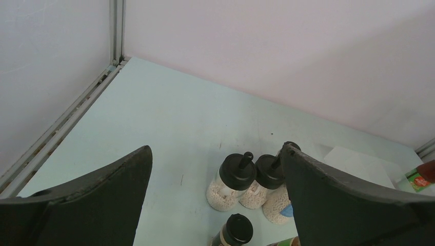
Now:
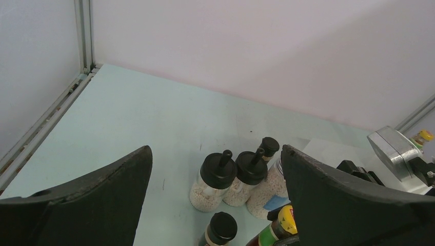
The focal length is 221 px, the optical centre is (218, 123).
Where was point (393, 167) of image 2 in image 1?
moved
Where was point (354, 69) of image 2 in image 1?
[387, 77]
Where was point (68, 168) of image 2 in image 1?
[93, 156]
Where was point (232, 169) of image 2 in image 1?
[252, 171]
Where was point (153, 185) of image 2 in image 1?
[172, 180]
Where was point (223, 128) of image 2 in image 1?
[244, 128]
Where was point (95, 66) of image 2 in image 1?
[124, 59]
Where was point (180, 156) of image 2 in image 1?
[199, 153]
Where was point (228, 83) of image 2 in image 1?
[252, 83]
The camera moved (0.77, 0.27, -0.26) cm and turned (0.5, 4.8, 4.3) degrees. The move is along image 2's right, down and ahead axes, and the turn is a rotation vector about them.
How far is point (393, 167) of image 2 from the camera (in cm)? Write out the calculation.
Same point in image 1: it moved, so can't triangulate
Depth: about 20.8 cm
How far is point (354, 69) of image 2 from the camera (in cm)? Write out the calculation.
Same point in image 1: (387, 77)
Lens distortion: small
Without the rotation = (387, 77) rotated by (-0.5, -4.8, -4.3) degrees = (356, 70)
Parallax in x = 356 - 354 = 2 px, too small to triangulate
Depth: about 72.5 cm
